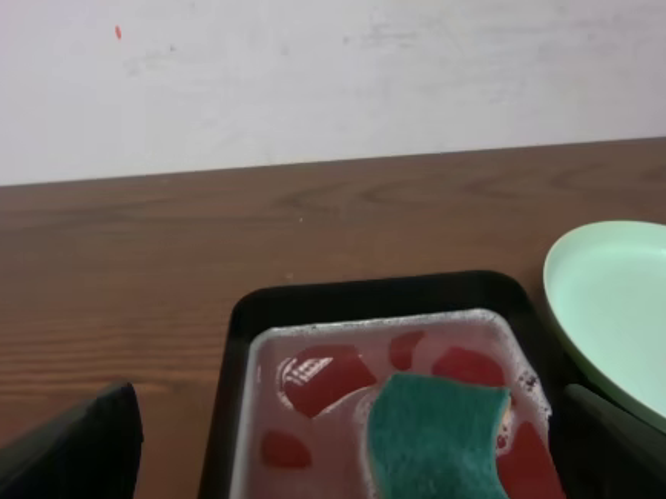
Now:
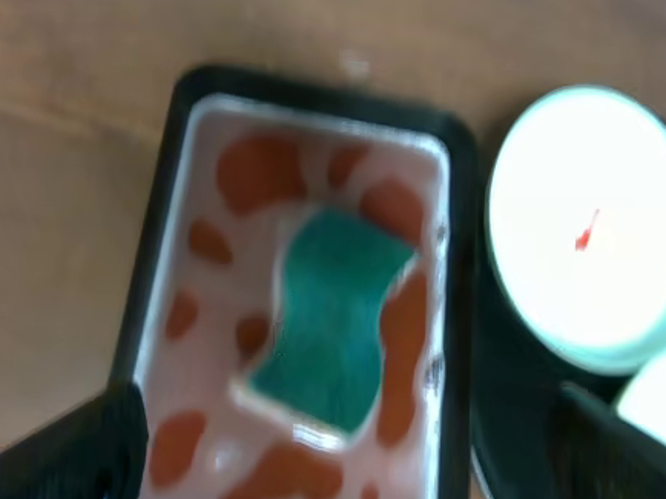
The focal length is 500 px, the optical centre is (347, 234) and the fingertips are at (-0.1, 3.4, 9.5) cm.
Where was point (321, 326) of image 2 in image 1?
[428, 487]
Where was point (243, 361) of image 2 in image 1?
out of view
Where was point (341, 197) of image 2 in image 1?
[411, 373]
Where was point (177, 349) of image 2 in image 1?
out of view
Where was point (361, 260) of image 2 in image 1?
[449, 407]
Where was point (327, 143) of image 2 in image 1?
[381, 337]
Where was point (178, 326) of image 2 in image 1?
out of view
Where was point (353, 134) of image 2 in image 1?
[403, 324]
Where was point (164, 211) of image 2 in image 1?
[234, 430]
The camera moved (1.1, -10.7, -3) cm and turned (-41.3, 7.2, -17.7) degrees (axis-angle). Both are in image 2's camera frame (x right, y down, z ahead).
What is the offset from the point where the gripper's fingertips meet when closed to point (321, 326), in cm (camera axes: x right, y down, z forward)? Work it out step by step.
In image 1: (428, 487)
Lens distortion: small
Corrected for the turn = (428, 487) rotated by (41.3, -7.2, 17.7) degrees = (340, 112)
Shift in y = 112 - 326 = -214 px
Pixels from centre = 112 - 234 = -122 px
Depth = (focal length · move down - pixels from centre · move ahead) / shift = (500 · (-10.7) - (-122) · (-3)) / (-214) = (-5350 - 366) / (-214) = -5716 / (-214) = 26.7 cm
Right of the camera = (x - centre x) · depth / focal length = (321 - 347) · 26.7 / 500 = -1.4 cm
Down from the camera = (y - centre y) · depth / focal length = (326 - 234) · 26.7 / 500 = 4.9 cm
Offset = (right, down, depth) - fingertips = (-1.4, 4.9, 26.7) - (-0.1, 3.4, 9.5) = (-1.3, 1.5, 17.2) cm
Between the fingers? no
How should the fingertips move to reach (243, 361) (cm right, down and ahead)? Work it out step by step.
In image 1: out of view, so can't triangulate
Depth by eye ≈ 27.4 cm
Right of the camera = (x - centre x) · depth / focal length = (243 - 347) · 27.4 / 500 = -5.7 cm
Down from the camera = (y - centre y) · depth / focal length = (361 - 234) · 27.4 / 500 = 7.0 cm
Offset = (right, down, depth) - fingertips = (-5.7, 7.0, 27.4) - (-0.1, 3.4, 9.5) = (-5.6, 3.6, 17.9) cm
Between the fingers? no
